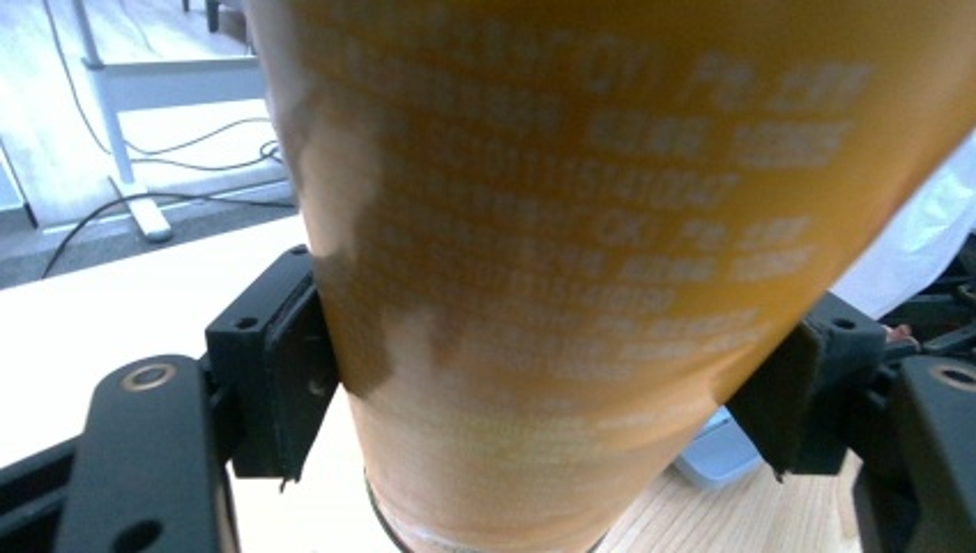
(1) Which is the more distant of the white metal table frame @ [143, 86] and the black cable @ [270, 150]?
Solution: the black cable
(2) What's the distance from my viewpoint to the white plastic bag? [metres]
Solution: 0.206 m
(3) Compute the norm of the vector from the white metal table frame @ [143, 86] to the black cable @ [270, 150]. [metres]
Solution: 0.520 m
